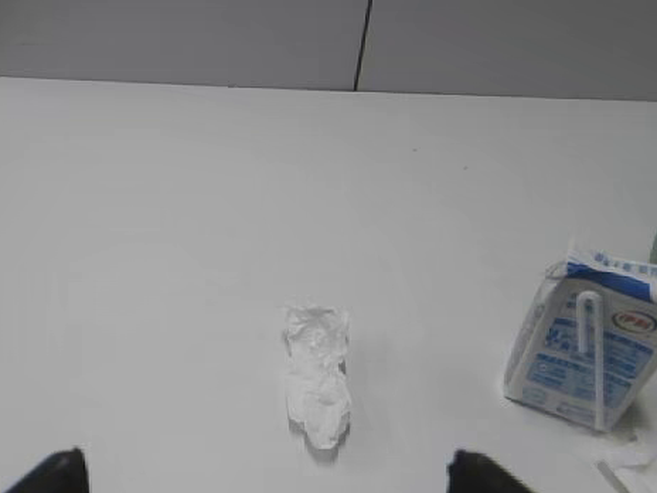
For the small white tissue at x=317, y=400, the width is 3.7 cm.
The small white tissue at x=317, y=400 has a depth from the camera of 41.5 cm.
